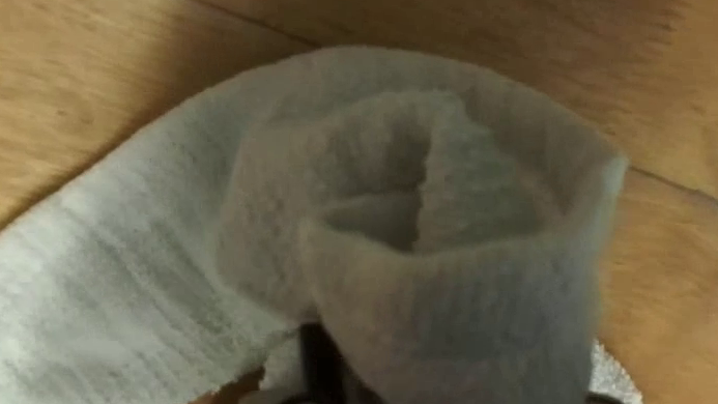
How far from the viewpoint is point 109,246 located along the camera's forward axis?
0.604 feet

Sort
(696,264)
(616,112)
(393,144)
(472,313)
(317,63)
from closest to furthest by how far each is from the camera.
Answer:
(472,313), (393,144), (317,63), (616,112), (696,264)

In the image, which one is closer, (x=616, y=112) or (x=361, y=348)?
(x=361, y=348)

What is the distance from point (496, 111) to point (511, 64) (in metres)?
0.034

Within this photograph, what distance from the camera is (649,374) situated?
25.1 cm

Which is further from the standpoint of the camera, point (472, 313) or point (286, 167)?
point (286, 167)

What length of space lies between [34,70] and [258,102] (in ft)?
0.174

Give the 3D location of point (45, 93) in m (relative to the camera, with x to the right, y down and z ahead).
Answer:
(-0.075, -0.026, 0.177)

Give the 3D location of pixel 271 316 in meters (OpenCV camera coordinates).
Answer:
(-0.023, 0.030, 0.197)

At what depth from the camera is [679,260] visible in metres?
0.237

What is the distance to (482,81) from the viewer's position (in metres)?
0.178

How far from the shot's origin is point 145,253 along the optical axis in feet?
0.612

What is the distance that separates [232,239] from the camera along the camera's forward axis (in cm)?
17.8

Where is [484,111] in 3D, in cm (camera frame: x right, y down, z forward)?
(2.7, -1.9, 17.2)

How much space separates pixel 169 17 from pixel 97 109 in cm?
2.8

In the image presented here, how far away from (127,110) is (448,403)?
0.345 ft

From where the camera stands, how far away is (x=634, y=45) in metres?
0.208

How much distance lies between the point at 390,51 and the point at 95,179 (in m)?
0.077

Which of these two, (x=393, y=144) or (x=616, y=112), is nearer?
(x=393, y=144)

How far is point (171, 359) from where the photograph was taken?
0.196 m

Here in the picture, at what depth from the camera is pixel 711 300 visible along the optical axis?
24.6 centimetres

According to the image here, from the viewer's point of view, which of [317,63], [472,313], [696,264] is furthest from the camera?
[696,264]

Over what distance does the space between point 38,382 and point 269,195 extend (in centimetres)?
8.2
